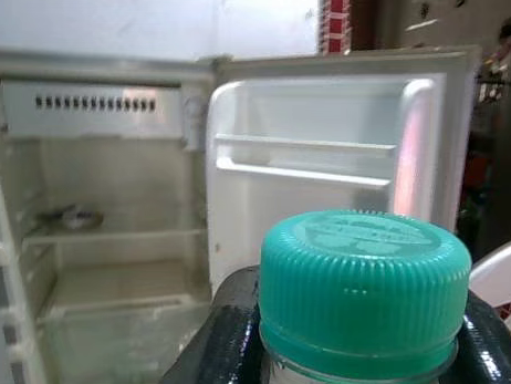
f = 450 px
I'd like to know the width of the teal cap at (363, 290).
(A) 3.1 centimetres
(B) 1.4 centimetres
(A)
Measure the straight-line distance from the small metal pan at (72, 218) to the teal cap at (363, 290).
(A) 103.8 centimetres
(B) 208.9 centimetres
(A)
